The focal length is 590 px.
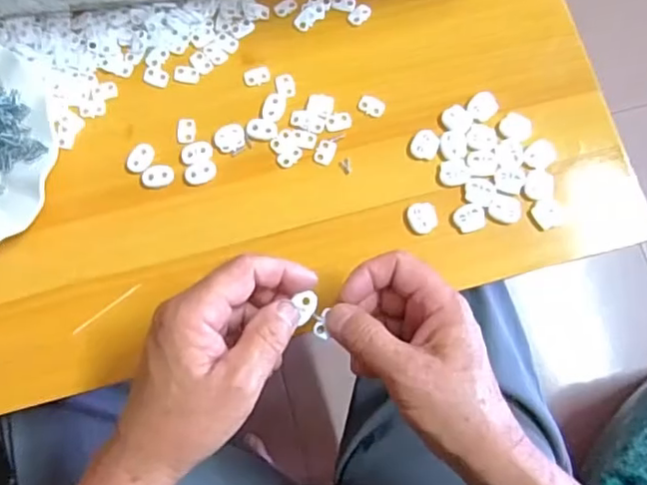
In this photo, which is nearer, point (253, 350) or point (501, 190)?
point (253, 350)

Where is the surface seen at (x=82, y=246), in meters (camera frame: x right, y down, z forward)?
(-0.174, 0.003, 0.428)

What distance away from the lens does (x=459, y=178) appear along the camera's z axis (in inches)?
17.31

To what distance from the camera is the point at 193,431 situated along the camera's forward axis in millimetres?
297

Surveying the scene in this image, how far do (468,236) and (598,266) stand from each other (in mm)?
666

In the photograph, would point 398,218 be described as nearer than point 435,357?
No

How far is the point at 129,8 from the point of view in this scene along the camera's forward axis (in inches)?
18.19

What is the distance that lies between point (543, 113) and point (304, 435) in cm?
60.2

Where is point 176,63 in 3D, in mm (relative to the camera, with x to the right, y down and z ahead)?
(-114, -139, 460)

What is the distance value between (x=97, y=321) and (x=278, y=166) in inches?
6.72

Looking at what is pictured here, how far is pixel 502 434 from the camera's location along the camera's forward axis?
12.55 inches

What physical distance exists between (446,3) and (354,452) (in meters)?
0.387

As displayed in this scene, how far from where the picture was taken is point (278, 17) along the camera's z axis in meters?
0.469

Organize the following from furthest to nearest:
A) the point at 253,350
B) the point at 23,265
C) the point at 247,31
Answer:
the point at 247,31
the point at 23,265
the point at 253,350

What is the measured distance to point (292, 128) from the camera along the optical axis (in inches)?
17.64

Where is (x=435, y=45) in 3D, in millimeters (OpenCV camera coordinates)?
(88, -154, 463)

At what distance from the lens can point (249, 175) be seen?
44.2cm

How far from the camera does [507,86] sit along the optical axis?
45.1cm

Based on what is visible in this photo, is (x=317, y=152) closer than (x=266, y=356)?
No

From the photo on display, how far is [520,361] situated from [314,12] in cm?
33.3

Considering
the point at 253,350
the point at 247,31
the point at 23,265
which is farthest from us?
the point at 247,31

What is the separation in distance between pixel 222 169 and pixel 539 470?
28.8 centimetres

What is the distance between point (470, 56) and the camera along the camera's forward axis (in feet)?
1.512
